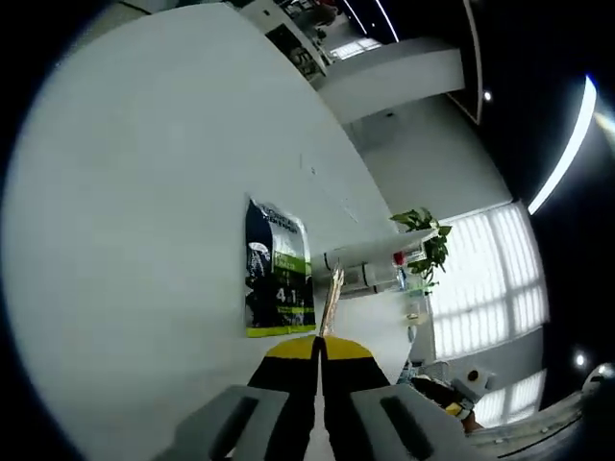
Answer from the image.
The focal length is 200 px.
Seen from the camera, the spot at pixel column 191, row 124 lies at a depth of 163 millimetres.
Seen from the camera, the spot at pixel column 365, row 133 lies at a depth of 2936 millimetres.
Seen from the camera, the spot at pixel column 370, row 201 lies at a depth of 935 millimetres.
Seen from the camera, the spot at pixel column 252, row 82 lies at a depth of 288 millimetres.
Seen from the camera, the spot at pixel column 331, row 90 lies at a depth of 1952 millimetres.
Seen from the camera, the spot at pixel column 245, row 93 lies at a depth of 262 millimetres.
